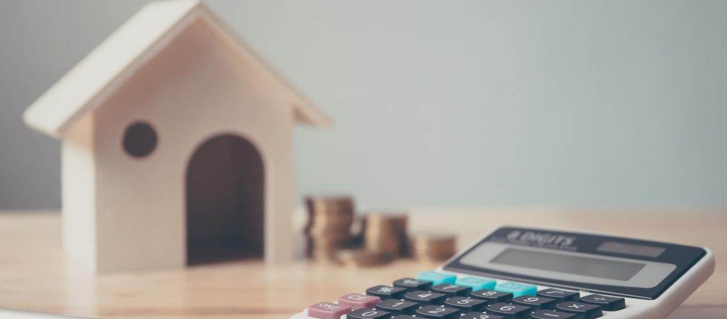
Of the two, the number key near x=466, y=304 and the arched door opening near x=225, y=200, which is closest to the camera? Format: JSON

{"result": "number key"}

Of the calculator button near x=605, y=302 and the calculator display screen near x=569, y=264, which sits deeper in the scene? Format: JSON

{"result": "calculator display screen"}

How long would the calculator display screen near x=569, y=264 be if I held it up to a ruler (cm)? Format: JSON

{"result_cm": 5.4}

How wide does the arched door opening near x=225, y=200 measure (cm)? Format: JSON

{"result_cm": 4.6}

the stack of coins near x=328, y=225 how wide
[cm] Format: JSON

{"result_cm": 2.3}

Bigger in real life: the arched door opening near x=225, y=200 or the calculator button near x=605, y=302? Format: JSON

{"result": "arched door opening"}

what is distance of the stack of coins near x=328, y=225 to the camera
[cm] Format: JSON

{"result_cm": 59.6}

